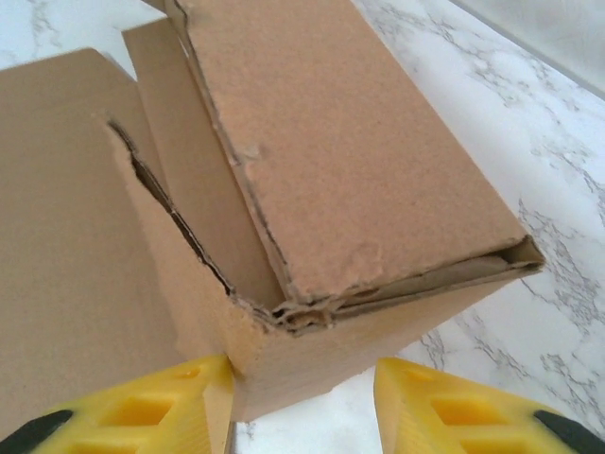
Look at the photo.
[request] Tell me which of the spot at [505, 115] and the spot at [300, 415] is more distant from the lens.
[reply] spot at [505, 115]
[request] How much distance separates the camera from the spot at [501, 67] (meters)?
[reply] 0.314
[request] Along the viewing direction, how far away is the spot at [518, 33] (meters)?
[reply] 0.340
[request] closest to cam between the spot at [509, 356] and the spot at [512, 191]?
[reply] spot at [509, 356]
